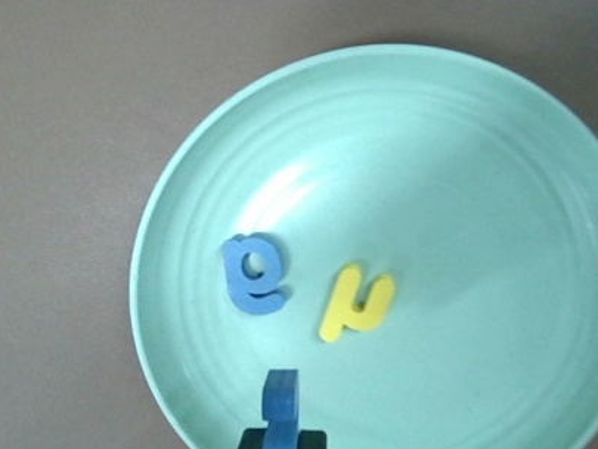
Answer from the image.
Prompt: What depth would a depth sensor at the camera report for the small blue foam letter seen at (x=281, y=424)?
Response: 5.7 inches

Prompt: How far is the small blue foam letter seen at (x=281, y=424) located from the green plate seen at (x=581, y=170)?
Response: 5.7 inches

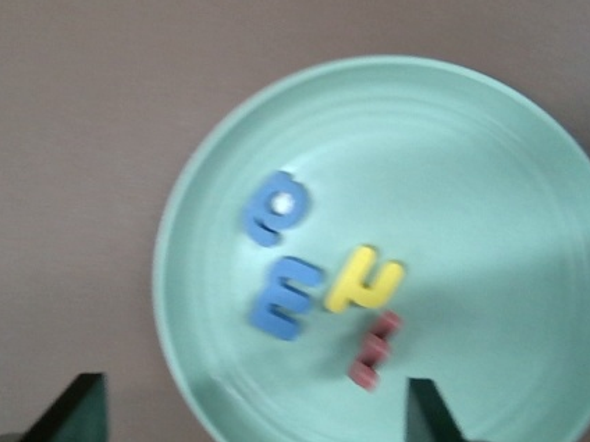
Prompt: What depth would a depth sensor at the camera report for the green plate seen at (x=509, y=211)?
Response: 9.5 inches

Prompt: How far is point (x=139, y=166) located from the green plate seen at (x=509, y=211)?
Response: 6.9 inches

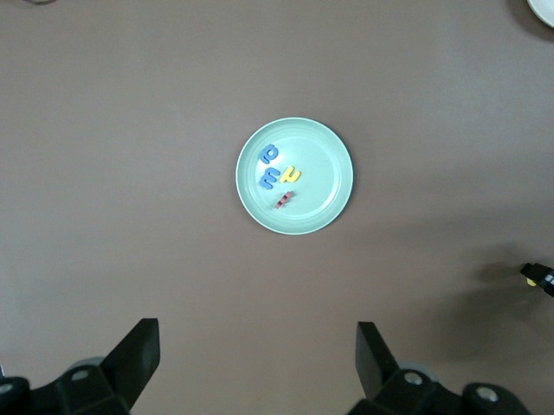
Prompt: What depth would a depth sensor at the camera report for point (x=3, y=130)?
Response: 25.2 inches

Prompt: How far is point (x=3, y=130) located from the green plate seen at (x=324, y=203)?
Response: 24.7 inches

